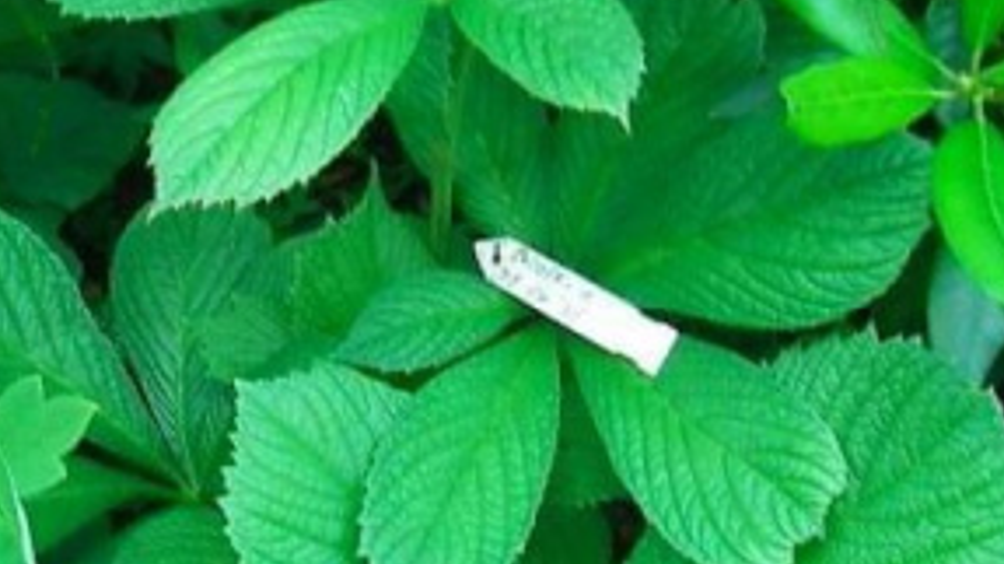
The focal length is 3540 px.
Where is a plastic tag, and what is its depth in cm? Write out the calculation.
Pixel: (575, 303)
Opposite edges: (474, 246), (666, 355)
Size in pixels = √((666 - 474)² + (355 - 246)²) = 221 px
Real size ≈ 9.9 cm
Distance = focal length · real size / size in pixels = 3540 · 9.9 / 221 = 158.6 cm
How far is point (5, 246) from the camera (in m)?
1.647
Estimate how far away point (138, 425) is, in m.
1.669
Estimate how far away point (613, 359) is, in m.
1.587
